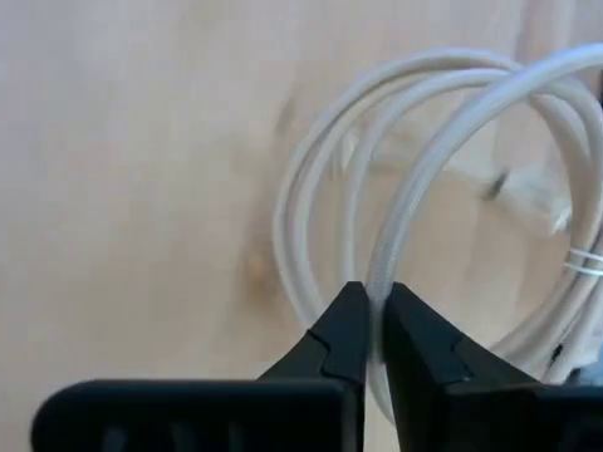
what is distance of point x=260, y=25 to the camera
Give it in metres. 0.209 metres
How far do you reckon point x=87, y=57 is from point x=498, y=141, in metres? 0.236 metres
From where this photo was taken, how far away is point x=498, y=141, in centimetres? 26.0 centimetres
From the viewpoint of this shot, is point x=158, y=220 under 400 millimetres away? yes
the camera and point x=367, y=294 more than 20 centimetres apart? no
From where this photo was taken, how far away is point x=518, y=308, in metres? 0.263 metres
